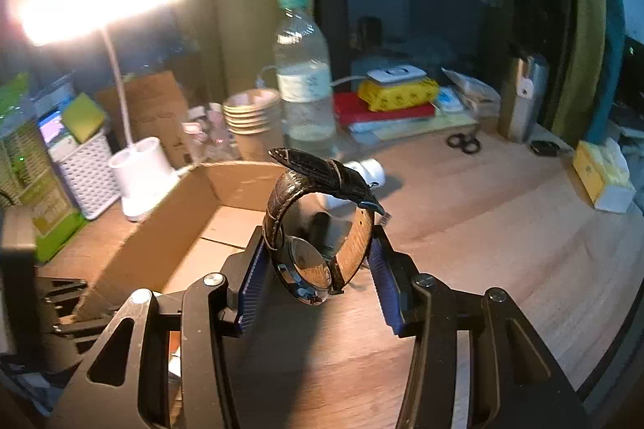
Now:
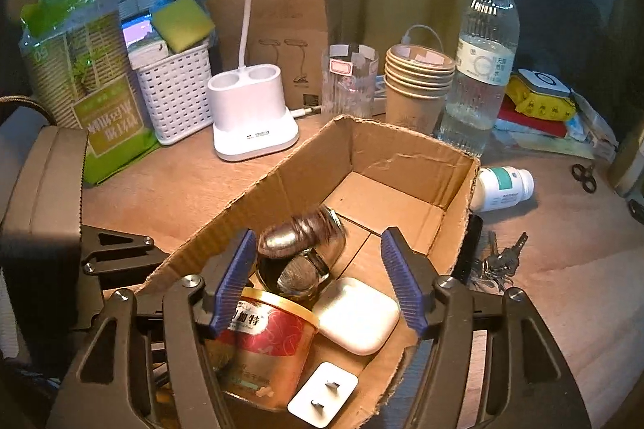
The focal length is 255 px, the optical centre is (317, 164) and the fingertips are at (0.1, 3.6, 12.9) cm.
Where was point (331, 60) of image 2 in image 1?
[184, 124]
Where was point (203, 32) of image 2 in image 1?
[98, 123]
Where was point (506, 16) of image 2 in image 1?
[308, 40]
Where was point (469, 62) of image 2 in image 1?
[286, 90]
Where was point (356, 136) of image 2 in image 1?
[211, 178]
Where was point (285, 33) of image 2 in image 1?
[156, 109]
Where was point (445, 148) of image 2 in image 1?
[271, 166]
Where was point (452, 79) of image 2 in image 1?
[279, 109]
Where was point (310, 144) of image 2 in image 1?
[171, 192]
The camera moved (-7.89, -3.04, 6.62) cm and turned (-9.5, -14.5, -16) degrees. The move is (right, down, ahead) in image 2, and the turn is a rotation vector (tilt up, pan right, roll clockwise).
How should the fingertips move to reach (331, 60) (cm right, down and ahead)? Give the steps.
Match in image 1: (184, 124)
Lens distortion: too large to triangulate
Depth by eye ≈ 23.4 cm
Right of the camera ≈ 1.4 cm
Down from the camera ≈ -10.2 cm
From the fingertips = (right, down, depth) − fingertips = (1.4, -10.2, 23.4) − (0.1, 3.6, 12.9) = (1.3, -13.8, 10.5) cm
If I closed now, would that point be between the fingertips? no
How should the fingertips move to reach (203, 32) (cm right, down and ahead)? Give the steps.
Match in image 1: (98, 123)
Lens distortion: too large to triangulate
Depth by eye ≈ 25.4 cm
Right of the camera ≈ -13.7 cm
Down from the camera ≈ -15.8 cm
From the fingertips = (right, down, depth) − fingertips = (-13.7, -15.8, 25.4) − (0.1, 3.6, 12.9) = (-13.8, -19.4, 12.5) cm
If I closed now, would that point be between the fingertips? no
